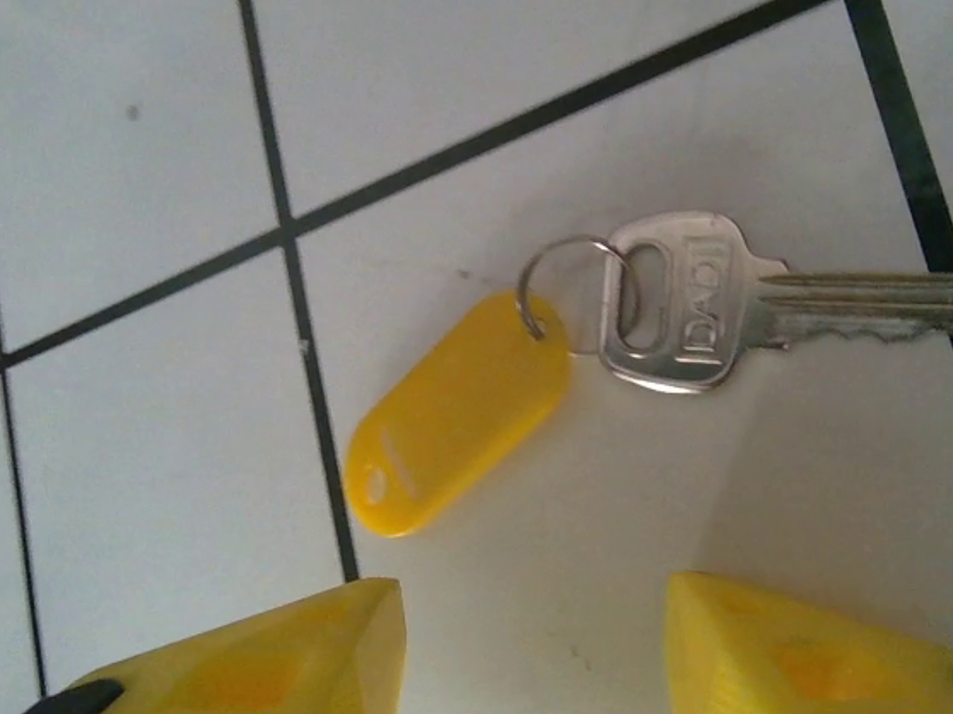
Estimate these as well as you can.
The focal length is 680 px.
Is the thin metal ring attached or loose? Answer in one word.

Attached

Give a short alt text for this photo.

Silver key with a yellow tag

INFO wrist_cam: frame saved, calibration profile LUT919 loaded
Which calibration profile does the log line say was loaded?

LUT919

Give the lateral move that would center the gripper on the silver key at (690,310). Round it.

right by 0.02 meters

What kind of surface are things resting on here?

They are resting on pale tiles with dark lines between them.

